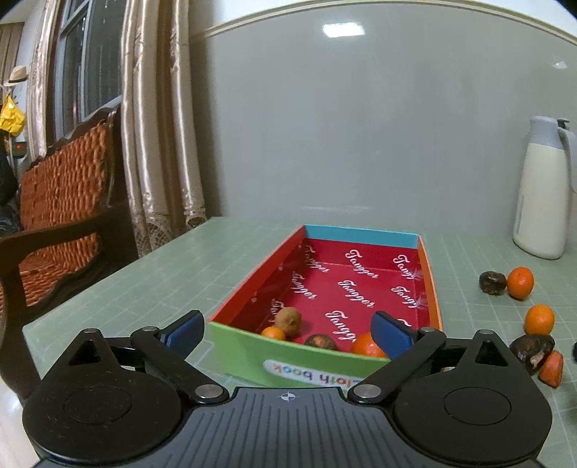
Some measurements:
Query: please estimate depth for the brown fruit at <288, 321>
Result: 23.7 centimeters
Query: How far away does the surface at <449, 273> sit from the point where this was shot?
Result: 33.7 centimeters
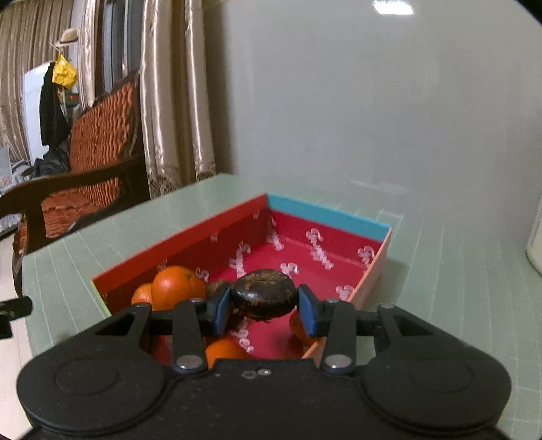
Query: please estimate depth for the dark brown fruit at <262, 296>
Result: 11.4 centimeters
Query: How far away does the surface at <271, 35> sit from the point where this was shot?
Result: 45.4 centimeters
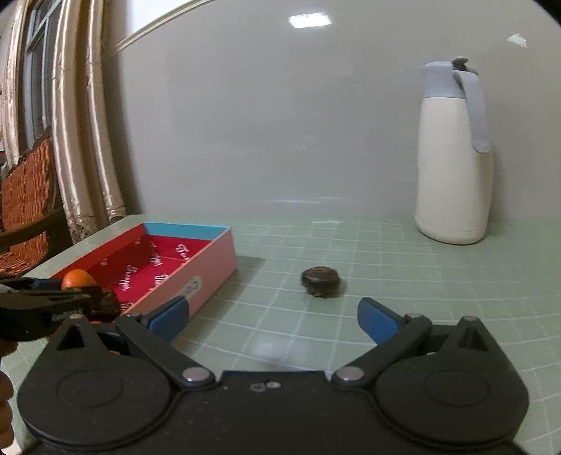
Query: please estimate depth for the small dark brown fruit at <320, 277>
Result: 24.8 centimeters
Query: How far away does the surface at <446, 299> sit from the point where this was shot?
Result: 21.8 centimeters
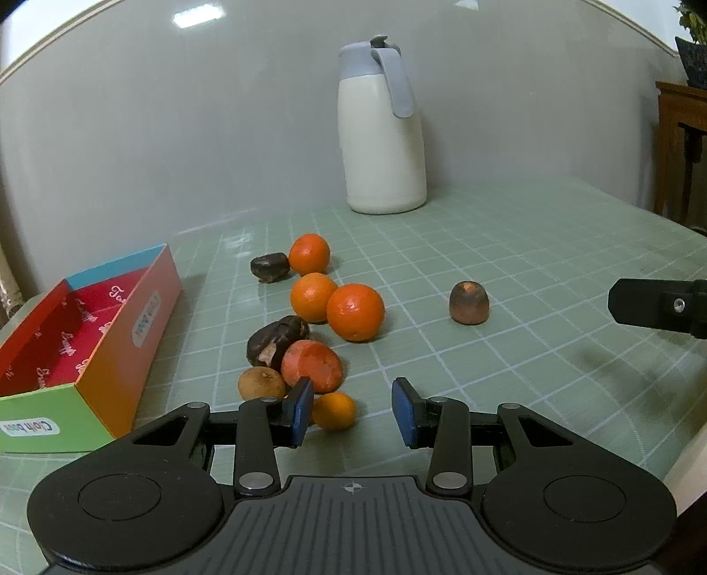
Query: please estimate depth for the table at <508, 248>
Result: 32.7 centimeters
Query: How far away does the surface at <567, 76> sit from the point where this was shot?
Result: 49.8 centimeters
